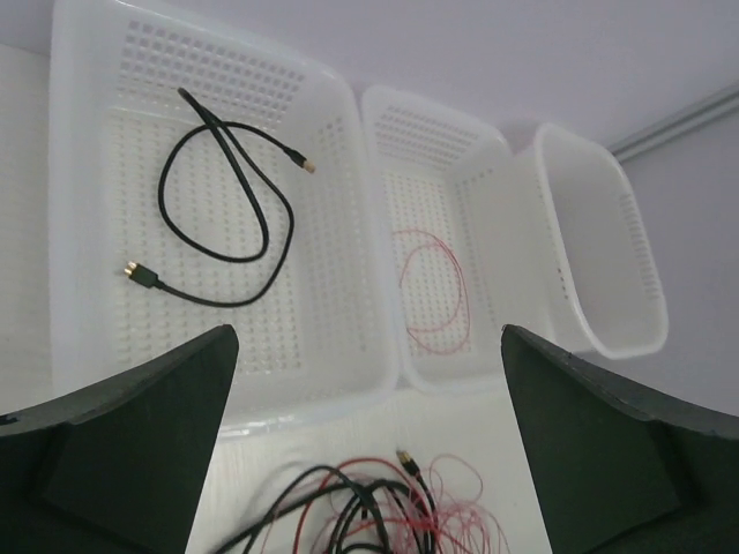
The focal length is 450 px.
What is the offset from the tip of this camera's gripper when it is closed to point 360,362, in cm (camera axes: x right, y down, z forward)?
(-0.9, 5.8, 28.3)

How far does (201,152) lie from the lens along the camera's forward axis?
466mm

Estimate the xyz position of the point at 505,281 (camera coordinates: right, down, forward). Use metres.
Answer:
(0.184, -0.004, 0.625)

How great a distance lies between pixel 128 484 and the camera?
0.086 metres

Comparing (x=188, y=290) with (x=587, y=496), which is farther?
(x=188, y=290)

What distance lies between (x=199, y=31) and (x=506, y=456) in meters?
0.614

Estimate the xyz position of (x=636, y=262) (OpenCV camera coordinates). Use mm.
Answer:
(442, -36, 750)

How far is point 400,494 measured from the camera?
1.642ft

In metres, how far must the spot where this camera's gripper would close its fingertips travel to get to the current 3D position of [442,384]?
0.317

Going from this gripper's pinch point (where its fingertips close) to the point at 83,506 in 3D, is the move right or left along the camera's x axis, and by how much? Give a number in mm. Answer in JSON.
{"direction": "left", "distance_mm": 45}

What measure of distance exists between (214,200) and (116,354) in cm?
17.7

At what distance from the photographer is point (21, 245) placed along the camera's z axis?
0.357 meters

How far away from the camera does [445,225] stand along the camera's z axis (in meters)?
0.669

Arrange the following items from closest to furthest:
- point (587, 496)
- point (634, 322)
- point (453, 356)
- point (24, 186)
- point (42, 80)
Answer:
1. point (587, 496)
2. point (24, 186)
3. point (42, 80)
4. point (453, 356)
5. point (634, 322)

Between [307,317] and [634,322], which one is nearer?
[307,317]

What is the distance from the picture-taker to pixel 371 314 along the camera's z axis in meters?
0.436

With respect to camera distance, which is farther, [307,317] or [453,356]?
[453,356]

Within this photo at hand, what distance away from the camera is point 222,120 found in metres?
0.484

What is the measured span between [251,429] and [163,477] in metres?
0.239

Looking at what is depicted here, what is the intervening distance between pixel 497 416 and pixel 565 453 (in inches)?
22.31

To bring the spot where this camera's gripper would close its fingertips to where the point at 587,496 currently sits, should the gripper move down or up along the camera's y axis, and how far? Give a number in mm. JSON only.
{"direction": "down", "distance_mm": 26}

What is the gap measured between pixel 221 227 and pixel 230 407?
17.7 cm

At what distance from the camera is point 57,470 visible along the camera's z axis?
0.218 feet

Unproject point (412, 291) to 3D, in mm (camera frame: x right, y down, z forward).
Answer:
(54, 9, 596)

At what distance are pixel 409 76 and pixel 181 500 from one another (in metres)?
0.503

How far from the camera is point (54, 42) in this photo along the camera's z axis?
31.6 cm

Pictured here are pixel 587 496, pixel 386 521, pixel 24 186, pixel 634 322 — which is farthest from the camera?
pixel 634 322
